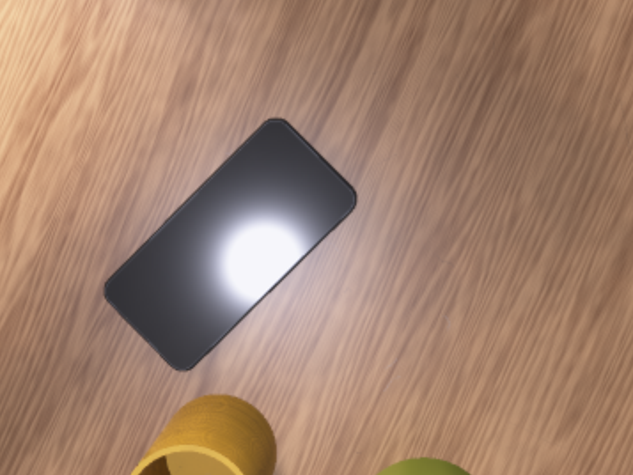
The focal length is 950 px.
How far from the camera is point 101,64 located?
0.529 metres

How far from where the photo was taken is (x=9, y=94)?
53.5cm

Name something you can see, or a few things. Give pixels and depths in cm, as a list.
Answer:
- phone [229, 243]: 52.8 cm

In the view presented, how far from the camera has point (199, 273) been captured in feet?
1.741

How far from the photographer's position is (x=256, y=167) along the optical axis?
0.522m

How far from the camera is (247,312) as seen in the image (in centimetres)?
53.2

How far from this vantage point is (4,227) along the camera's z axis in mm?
544
